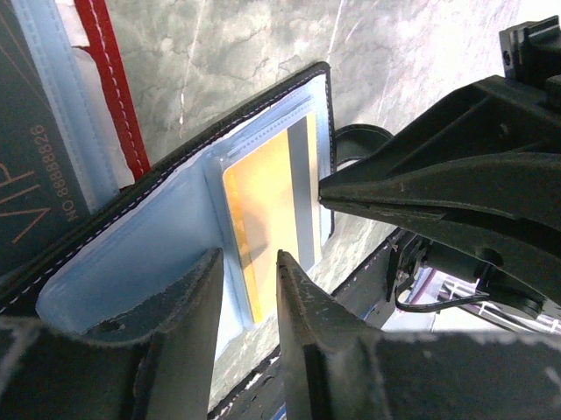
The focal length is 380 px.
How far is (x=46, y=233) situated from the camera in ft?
0.284

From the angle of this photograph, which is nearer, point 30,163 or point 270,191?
point 30,163

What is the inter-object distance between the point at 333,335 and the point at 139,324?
1.52 inches

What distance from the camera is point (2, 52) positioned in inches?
2.68

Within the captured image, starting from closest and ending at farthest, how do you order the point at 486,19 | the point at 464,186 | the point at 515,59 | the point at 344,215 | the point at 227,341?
the point at 464,186, the point at 515,59, the point at 227,341, the point at 344,215, the point at 486,19

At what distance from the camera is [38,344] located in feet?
0.108

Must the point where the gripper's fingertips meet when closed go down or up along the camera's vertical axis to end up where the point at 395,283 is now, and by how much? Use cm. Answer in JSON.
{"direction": "down", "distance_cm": 5.6}

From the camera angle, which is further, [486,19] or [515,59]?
[486,19]

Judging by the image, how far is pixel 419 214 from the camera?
0.471 ft

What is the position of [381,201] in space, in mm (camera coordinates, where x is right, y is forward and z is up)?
(41, 155, 3)

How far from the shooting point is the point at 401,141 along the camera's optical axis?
170mm

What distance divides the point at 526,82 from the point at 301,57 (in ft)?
0.281

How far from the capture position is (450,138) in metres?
0.149

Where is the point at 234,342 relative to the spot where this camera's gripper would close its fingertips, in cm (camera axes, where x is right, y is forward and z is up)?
(-1.1, 4.1, -4.9)

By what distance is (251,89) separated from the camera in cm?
14.1

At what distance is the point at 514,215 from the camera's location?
11.1cm

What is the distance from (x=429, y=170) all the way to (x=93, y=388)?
0.394ft

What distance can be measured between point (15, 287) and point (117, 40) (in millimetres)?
64

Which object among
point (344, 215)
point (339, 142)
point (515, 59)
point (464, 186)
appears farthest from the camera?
point (344, 215)

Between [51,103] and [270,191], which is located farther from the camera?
[270,191]

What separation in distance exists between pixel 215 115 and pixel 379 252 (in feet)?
0.813

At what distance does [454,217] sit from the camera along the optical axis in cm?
13.4

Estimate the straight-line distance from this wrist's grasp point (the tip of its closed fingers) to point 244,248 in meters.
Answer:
0.004

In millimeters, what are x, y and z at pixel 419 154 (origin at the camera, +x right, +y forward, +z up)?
(55, 153, 22)

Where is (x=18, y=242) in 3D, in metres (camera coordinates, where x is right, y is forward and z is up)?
(-0.059, 0.082, -0.007)

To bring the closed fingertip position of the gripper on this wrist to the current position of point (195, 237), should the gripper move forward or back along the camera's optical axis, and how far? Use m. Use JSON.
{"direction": "back", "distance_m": 0.019}
